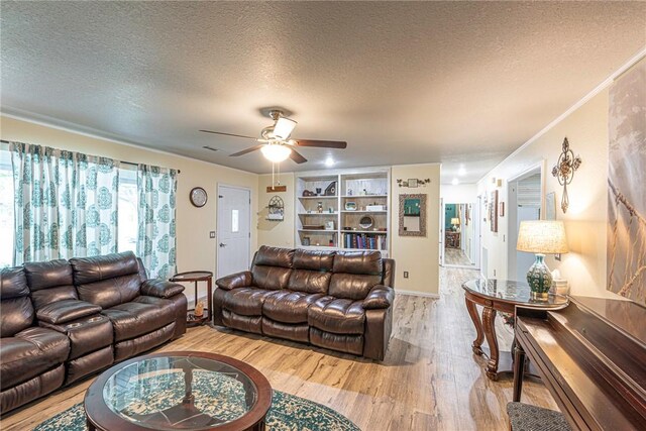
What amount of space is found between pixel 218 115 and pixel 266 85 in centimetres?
87

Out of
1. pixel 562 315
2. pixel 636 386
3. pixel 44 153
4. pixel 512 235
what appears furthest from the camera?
pixel 512 235

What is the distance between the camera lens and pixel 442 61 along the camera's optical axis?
5.76 ft

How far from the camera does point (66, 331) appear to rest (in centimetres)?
236

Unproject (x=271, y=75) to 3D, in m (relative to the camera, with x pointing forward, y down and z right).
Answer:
(1.95, -0.96, -0.36)

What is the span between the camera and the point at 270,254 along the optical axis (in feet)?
13.5

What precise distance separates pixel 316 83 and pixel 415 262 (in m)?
4.16

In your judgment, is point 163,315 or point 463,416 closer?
point 463,416

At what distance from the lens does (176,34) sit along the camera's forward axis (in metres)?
1.54

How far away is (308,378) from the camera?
257cm

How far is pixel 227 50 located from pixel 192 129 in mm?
1842

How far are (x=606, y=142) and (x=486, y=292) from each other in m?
1.48

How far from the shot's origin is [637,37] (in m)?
1.53

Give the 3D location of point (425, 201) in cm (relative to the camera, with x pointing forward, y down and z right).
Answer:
(527, -26, 190)

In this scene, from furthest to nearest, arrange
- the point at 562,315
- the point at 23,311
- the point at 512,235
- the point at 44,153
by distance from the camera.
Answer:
the point at 512,235, the point at 44,153, the point at 23,311, the point at 562,315

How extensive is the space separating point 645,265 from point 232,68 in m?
2.72

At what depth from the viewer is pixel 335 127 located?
311cm

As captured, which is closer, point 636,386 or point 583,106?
point 636,386

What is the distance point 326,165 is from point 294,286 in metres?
2.58

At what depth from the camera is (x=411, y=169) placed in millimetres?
5375

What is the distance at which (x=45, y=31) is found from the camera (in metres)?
1.53

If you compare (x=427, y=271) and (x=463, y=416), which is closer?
(x=463, y=416)

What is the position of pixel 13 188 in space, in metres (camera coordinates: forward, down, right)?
(2.87, -0.27, -3.12)
